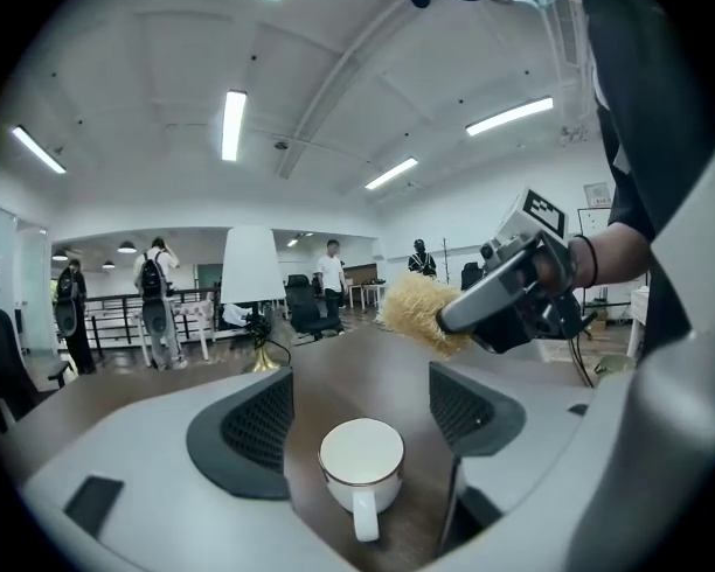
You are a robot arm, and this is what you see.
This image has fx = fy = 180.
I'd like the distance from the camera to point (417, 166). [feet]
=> 11.0 ft
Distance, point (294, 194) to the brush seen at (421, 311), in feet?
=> 14.6 ft
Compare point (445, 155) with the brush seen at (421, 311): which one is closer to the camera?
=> the brush seen at (421, 311)
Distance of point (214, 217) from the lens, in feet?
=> 9.2 ft
